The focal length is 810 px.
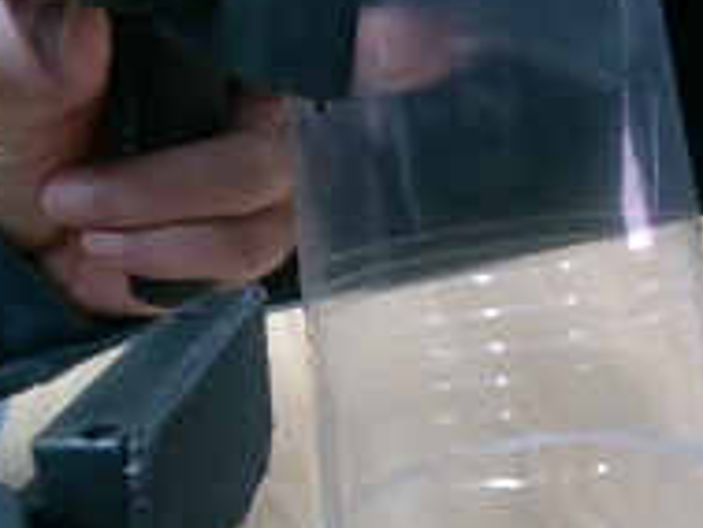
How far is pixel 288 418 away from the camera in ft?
1.274

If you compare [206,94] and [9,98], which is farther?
[206,94]

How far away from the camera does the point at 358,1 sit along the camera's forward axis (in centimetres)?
7.4

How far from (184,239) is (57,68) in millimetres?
71

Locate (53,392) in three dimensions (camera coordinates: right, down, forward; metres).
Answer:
(-0.151, 0.067, 0.439)

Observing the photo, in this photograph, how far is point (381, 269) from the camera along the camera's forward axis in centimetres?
8.6

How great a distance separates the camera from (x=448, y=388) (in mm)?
83

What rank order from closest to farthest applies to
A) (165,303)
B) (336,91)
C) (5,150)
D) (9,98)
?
1. (336,91)
2. (9,98)
3. (5,150)
4. (165,303)

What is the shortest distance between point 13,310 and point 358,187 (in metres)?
0.166

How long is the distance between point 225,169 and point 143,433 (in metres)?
0.112

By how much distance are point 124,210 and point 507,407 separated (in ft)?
0.431

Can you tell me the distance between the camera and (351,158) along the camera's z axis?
8.5cm

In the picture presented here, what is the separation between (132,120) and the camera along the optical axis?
0.631 feet

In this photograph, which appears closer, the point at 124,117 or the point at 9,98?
the point at 9,98

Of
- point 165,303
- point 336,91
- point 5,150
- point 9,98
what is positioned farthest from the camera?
point 165,303

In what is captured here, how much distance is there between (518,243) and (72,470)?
51mm

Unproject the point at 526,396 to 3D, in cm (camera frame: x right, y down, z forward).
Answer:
(1.8, 1.4, 8.1)

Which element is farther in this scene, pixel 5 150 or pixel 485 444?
pixel 5 150

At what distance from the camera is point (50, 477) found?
0.283 ft

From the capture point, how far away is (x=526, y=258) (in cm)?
8.1

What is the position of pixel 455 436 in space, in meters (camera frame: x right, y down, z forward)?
(0.011, 0.018, 0.083)

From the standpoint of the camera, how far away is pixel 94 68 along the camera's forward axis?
0.133 meters
